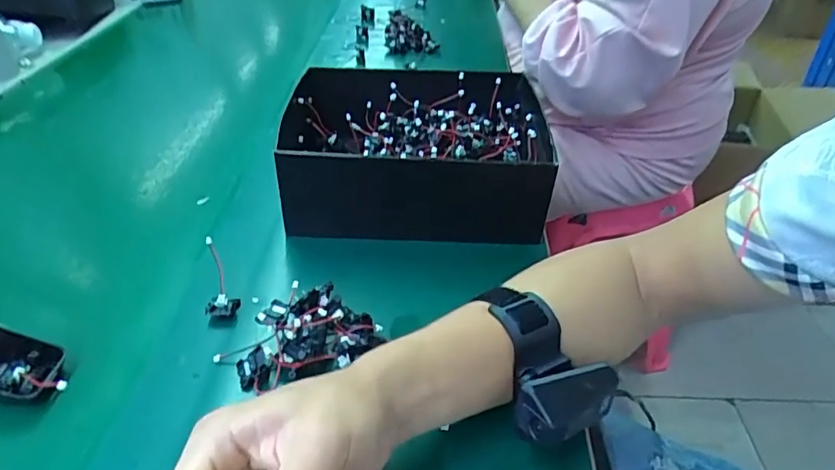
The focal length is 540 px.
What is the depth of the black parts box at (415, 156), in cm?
52.3
